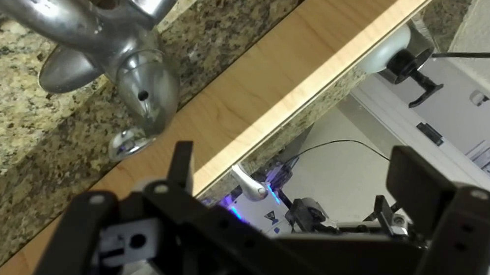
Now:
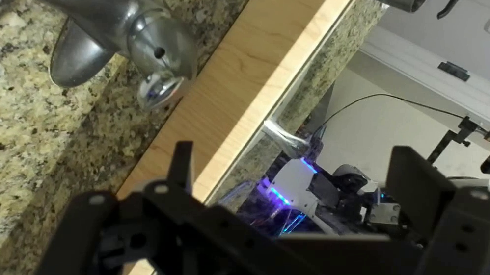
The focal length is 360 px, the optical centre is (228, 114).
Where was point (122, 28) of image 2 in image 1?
[116, 60]
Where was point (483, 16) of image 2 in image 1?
[470, 87]
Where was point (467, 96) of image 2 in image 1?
[436, 160]
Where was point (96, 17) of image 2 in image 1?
[93, 51]
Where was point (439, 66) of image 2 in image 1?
[417, 126]
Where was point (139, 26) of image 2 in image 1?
[131, 63]
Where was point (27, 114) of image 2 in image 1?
[8, 110]
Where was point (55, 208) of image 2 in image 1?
[13, 199]
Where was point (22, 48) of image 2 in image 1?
[17, 53]
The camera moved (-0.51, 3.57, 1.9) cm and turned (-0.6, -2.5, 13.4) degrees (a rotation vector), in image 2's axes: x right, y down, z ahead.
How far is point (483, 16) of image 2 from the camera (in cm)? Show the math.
Same point in image 1: (470, 87)
Lens distortion: small
Without the rotation = (470, 87) rotated by (0.6, 2.5, -13.4) degrees = (480, 23)
Shift in y = 23 − 16 = 7 px, too small to triangulate
Estimated depth ≈ 275.9 cm
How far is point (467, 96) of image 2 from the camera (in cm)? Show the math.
Same point in image 1: (436, 160)
Lens distortion: small
Without the rotation = (436, 160) rotated by (0.6, 2.5, -13.4) degrees = (462, 105)
Shift in y = 105 − 96 = 9 px, too small to triangulate
Estimated depth ≈ 160.4 cm
